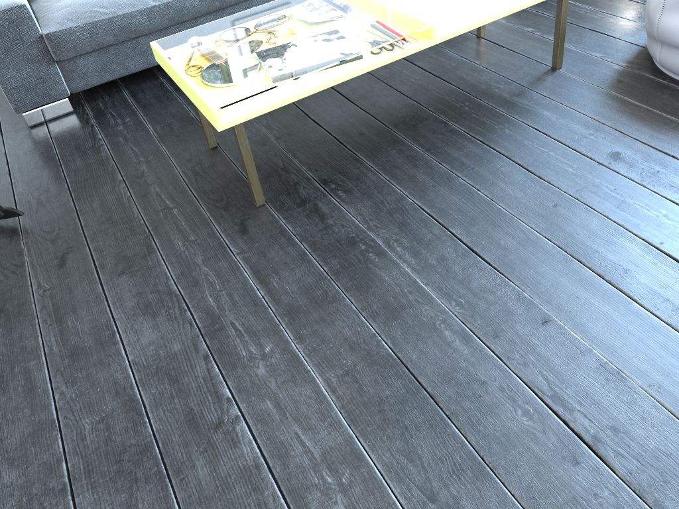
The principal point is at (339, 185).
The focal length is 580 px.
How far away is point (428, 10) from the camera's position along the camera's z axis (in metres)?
10.6

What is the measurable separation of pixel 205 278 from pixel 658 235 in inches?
46.1

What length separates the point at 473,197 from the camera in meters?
1.68

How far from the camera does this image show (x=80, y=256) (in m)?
1.72

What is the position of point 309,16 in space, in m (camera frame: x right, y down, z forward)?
(-0.56, -3.20, 11.12)

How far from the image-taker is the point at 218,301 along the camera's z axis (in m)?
1.50

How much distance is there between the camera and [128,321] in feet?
4.87

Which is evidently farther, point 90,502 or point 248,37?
point 248,37

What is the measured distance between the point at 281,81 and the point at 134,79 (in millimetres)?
8393

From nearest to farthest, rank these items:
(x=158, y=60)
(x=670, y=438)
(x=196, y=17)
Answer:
(x=670, y=438)
(x=158, y=60)
(x=196, y=17)

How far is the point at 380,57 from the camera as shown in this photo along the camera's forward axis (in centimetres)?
168

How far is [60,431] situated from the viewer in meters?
1.27

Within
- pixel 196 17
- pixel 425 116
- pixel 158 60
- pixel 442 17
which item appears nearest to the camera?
pixel 158 60

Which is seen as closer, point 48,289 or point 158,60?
point 48,289

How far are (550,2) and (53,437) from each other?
2546 mm

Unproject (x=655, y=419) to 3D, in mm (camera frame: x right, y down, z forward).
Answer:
(593, 440, 1096)

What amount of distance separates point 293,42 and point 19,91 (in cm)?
905

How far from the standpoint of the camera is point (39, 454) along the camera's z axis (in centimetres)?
122

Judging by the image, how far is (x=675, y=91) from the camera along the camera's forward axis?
1974mm

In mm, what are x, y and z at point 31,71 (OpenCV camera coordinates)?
(-1222, -451, 2317)

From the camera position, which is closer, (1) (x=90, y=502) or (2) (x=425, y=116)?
(1) (x=90, y=502)

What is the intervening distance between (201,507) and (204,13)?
2015 millimetres

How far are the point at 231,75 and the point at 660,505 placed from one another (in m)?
10.7
